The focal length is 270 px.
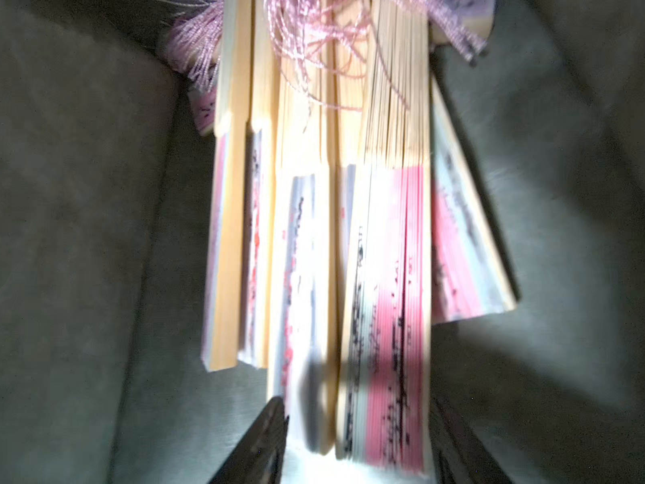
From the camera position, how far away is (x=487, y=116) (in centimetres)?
12.6

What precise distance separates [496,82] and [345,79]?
0.07m

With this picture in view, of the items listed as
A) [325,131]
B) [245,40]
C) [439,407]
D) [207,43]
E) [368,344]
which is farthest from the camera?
[207,43]

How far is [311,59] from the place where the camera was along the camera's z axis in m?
0.14

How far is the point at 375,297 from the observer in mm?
107

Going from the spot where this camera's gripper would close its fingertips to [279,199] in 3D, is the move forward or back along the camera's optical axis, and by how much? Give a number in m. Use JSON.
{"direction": "forward", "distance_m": 0.035}

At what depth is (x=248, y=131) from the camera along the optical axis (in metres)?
0.14

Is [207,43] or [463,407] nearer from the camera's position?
[463,407]

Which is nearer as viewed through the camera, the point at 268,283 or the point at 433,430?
the point at 433,430

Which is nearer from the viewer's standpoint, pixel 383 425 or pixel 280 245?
pixel 383 425

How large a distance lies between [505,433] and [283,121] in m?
0.16

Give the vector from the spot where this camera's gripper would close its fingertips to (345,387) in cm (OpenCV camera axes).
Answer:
(-0.1, -0.1, 1.0)

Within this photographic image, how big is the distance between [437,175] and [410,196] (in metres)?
0.02

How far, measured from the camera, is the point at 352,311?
0.354 feet

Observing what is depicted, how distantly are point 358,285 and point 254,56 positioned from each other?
12.4cm

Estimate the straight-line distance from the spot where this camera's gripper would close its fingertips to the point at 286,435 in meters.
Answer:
0.03

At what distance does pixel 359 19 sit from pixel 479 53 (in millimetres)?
63

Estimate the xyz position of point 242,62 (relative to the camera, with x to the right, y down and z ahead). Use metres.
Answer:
(-0.040, -0.086, 0.148)

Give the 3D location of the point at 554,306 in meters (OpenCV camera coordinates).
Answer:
(0.095, 0.025, 0.102)

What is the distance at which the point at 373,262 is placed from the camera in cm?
11.0

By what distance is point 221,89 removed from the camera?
15.0cm

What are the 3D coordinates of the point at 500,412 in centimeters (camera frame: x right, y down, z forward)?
(7.2, 6.4, 10.1)

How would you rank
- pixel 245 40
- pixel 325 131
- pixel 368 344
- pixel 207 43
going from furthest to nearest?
pixel 207 43, pixel 245 40, pixel 325 131, pixel 368 344

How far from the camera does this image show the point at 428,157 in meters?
0.11

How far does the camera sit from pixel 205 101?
189 mm

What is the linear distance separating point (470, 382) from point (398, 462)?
0.04m

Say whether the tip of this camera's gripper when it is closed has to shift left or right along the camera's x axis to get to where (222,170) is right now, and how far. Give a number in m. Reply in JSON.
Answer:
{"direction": "left", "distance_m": 0.059}
